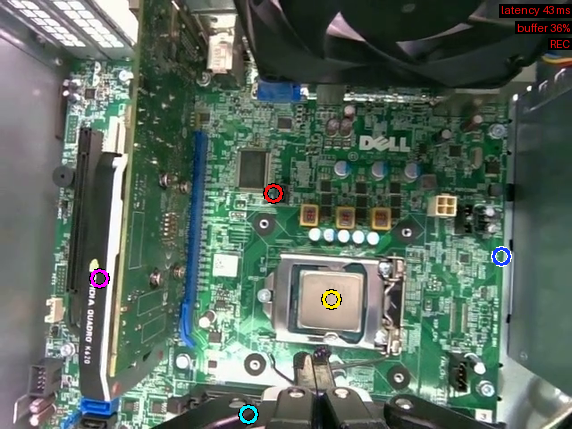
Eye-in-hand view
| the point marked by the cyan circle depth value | 8.9 cm. |
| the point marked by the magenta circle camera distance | 12.3 cm. |
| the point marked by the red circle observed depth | 19.0 cm. |
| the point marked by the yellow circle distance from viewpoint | 18.1 cm. |
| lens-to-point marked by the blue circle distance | 18.1 cm. |
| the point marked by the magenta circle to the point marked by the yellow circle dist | 10.8 cm. |
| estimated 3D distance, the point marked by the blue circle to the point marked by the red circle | 12.3 cm. |
